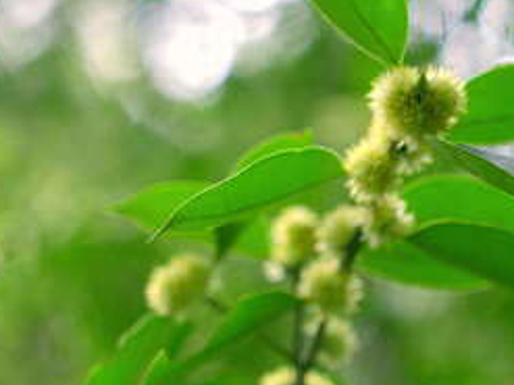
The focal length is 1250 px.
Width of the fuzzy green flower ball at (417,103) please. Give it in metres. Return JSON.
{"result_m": 0.015}
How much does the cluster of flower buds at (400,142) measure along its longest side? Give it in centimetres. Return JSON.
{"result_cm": 2.9}
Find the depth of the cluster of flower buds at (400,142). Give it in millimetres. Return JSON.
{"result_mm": 199}
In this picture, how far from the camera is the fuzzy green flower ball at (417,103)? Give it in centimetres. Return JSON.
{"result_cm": 19.6}
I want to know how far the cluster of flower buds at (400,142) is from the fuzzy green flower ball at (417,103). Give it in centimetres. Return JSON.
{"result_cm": 0.7}
